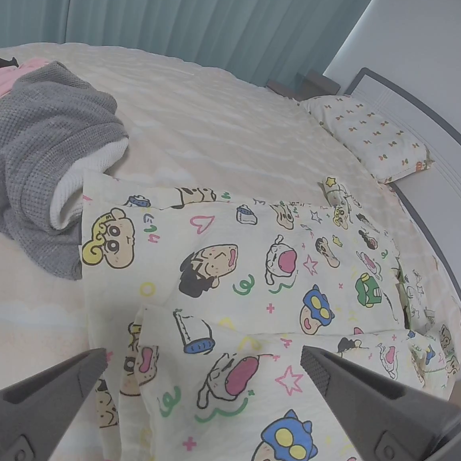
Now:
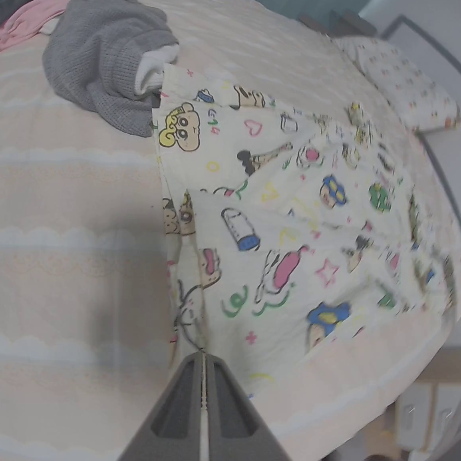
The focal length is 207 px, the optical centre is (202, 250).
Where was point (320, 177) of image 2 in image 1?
[298, 300]
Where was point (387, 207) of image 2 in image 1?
[378, 298]
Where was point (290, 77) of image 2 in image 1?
[258, 158]
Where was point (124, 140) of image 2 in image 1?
[48, 288]
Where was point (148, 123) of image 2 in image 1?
[74, 262]
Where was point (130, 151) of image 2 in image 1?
[53, 306]
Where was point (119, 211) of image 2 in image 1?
hidden
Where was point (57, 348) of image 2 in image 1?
out of view
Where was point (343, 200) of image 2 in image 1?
[327, 318]
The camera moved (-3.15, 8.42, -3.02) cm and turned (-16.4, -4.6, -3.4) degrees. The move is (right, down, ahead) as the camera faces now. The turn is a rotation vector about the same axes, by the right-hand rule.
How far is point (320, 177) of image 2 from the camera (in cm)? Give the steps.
Match in image 1: (298, 300)
Lens distortion: too large to triangulate
Depth ≈ 21.0 cm
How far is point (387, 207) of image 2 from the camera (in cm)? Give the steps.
Match in image 1: (378, 298)
Lens distortion: too large to triangulate
Depth ≈ 25.1 cm
